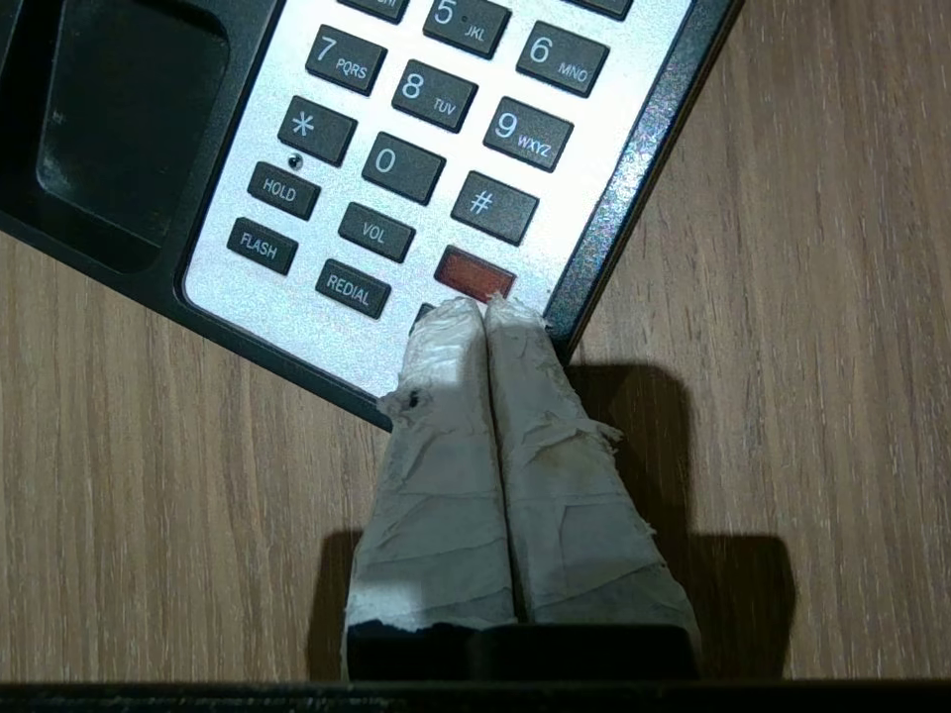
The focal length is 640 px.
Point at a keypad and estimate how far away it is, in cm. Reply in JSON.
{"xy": [435, 95], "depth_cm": 12.6}
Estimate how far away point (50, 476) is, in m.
0.17
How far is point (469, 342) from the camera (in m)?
0.10
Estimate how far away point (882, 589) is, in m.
0.14
